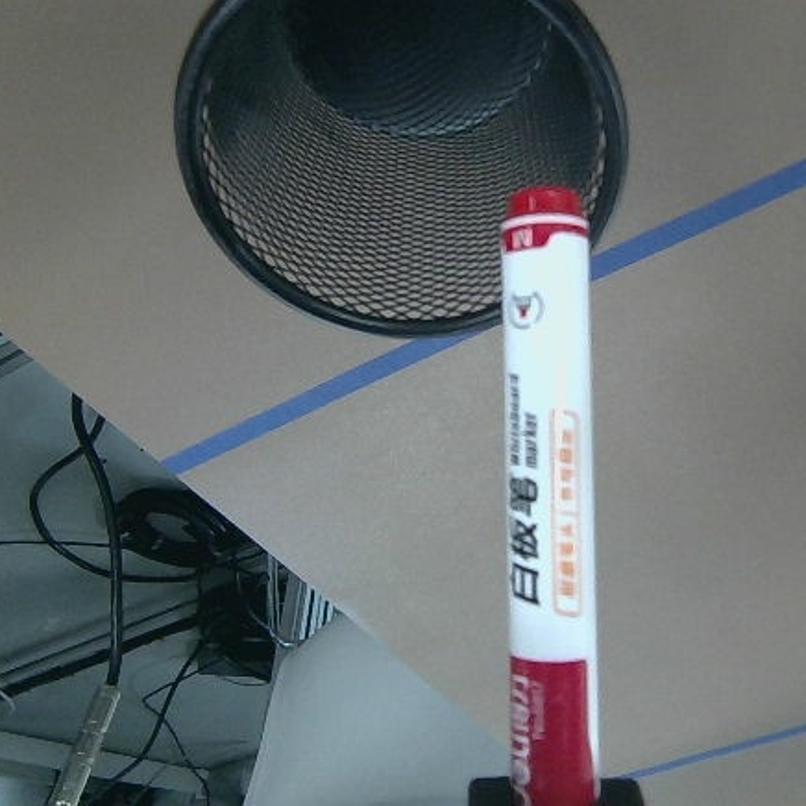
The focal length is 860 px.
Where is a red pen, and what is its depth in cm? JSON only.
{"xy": [549, 490], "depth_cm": 12.9}
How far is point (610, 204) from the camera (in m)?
0.188
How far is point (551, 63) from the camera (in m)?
0.253
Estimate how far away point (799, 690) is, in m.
0.539
